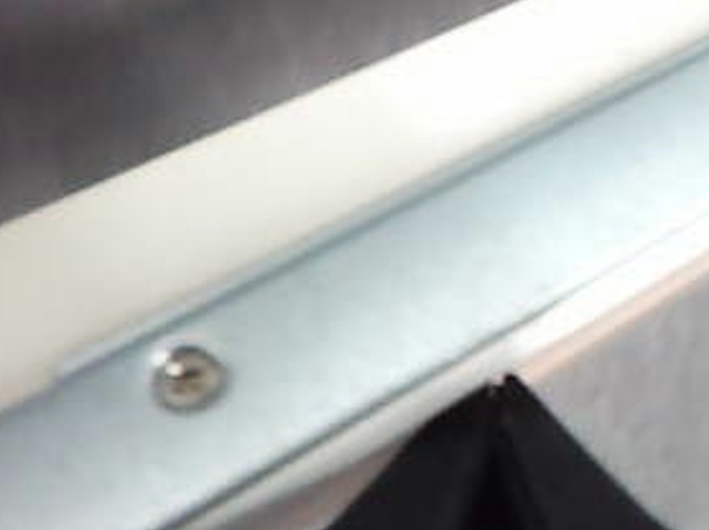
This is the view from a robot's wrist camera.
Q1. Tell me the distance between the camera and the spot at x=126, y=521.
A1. It's about 4.3 in away.

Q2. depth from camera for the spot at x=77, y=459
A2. It's about 4.5 in away.

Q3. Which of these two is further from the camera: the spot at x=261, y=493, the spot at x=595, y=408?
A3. the spot at x=595, y=408

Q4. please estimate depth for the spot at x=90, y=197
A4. 5.2 in from the camera.

